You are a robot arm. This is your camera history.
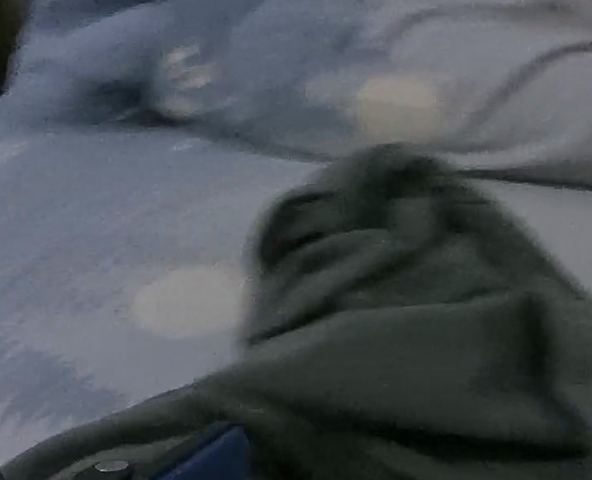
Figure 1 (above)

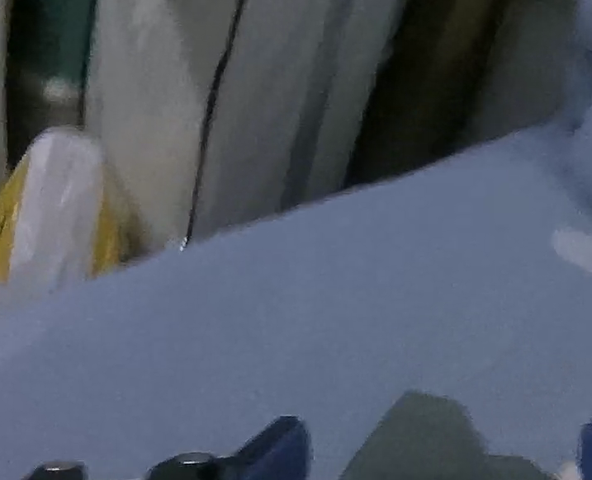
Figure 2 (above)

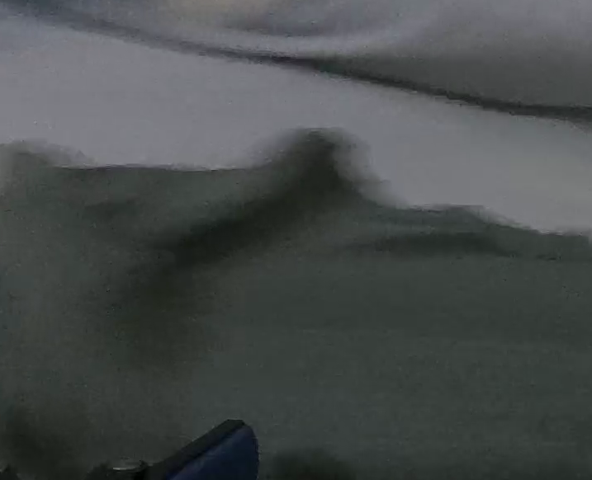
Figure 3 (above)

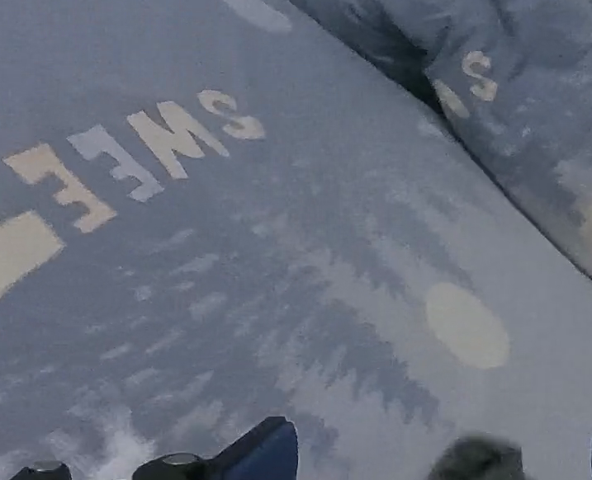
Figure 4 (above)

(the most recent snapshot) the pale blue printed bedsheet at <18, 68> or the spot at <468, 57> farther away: the spot at <468, 57>
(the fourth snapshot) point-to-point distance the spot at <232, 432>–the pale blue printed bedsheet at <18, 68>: 26 cm
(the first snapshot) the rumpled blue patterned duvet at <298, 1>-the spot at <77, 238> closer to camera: the spot at <77, 238>
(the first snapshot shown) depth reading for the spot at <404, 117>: 57 cm
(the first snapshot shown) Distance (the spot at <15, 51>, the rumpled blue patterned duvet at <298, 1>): 84 cm
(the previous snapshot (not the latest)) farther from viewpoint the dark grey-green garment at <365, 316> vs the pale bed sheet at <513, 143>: the pale bed sheet
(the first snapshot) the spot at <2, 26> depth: 114 cm
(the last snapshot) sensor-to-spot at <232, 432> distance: 26 cm
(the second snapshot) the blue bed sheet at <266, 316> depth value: 38 cm
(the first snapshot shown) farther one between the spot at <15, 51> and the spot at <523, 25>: the spot at <15, 51>
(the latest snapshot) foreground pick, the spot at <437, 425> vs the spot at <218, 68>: the spot at <437, 425>
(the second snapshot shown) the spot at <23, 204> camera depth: 78 cm
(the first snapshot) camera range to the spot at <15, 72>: 77 cm
